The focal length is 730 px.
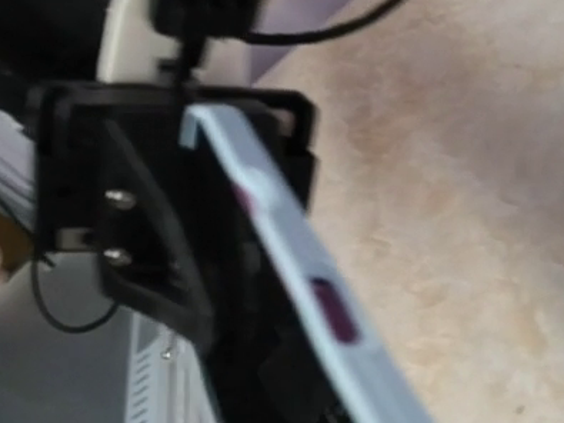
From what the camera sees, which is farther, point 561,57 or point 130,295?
point 561,57

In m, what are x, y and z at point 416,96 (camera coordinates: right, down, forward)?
(0.100, -0.085, 0.531)

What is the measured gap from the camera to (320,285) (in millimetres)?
144

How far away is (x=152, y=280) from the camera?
0.227 m

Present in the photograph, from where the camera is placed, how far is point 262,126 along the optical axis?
0.230 m

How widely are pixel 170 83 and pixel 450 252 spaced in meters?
0.228

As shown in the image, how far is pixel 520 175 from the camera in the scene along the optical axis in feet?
1.355

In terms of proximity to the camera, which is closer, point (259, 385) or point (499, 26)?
point (259, 385)

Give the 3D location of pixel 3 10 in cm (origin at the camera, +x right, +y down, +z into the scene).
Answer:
(-11.1, -7.9, 27.2)

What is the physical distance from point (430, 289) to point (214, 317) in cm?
25.7

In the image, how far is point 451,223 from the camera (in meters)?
0.431

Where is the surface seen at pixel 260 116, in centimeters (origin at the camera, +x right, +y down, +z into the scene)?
(-0.7, -3.0, 23.1)

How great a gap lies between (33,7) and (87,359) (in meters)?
0.441

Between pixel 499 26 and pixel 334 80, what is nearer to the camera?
pixel 499 26

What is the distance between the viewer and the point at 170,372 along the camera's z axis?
547 millimetres

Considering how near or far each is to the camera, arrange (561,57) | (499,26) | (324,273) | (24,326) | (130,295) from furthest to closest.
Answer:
(24,326) → (499,26) → (561,57) → (130,295) → (324,273)

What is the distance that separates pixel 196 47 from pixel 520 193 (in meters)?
0.241

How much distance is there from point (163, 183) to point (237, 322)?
0.158ft

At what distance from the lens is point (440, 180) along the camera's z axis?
0.461 m

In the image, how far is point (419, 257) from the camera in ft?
1.430

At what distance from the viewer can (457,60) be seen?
51.9 centimetres

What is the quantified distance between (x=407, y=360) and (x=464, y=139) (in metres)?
0.155

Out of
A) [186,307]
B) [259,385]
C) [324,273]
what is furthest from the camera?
[186,307]
